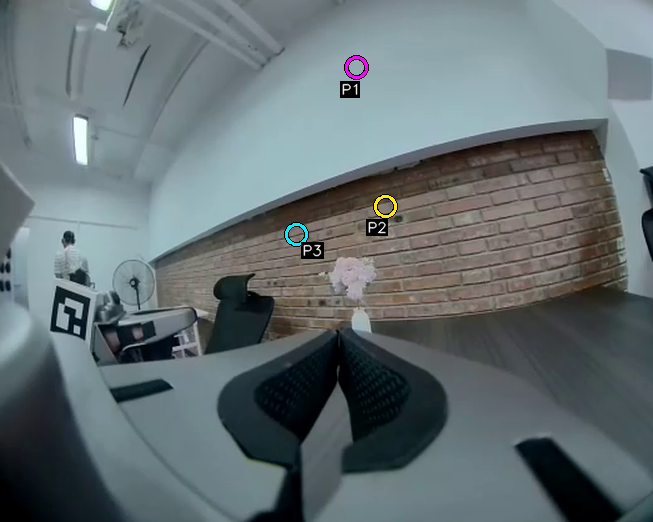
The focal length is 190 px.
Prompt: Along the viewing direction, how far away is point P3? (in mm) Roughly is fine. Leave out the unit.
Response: 1092

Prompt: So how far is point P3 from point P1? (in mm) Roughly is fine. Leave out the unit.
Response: 1014

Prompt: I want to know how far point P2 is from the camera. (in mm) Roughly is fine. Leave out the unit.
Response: 806

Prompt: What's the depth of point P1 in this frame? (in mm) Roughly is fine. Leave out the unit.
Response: 692

